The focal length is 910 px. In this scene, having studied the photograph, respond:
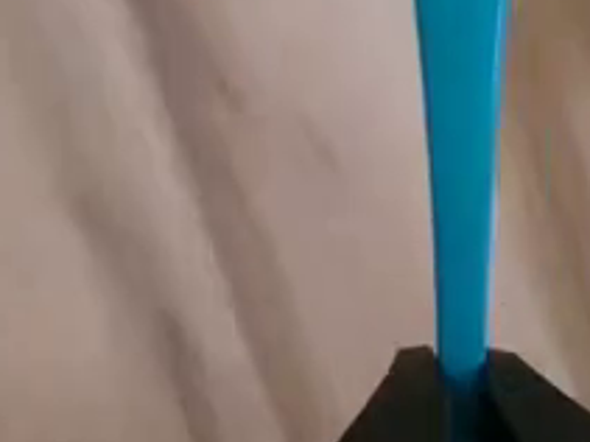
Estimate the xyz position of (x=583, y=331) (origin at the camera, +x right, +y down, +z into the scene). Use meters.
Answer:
(0.043, 0.017, 0.132)

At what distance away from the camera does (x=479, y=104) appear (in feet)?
0.282

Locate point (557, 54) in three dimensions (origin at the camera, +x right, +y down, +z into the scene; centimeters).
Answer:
(4.0, -2.5, 13.5)

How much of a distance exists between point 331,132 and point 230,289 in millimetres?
29

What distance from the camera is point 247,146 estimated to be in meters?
0.146

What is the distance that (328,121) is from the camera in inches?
5.63

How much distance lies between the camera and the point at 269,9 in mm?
146

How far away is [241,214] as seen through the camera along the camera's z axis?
5.73 inches

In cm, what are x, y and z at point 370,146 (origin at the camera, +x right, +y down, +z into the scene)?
(1.2, -1.2, 14.1)

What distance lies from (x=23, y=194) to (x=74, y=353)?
0.028 meters

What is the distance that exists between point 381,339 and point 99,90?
0.061m

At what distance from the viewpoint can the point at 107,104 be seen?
0.498 ft

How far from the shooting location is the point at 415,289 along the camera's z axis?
5.45 inches

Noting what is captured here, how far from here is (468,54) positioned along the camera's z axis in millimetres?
84

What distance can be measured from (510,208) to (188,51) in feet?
0.188

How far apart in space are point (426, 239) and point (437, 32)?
58 millimetres

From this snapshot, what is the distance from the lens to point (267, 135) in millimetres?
145
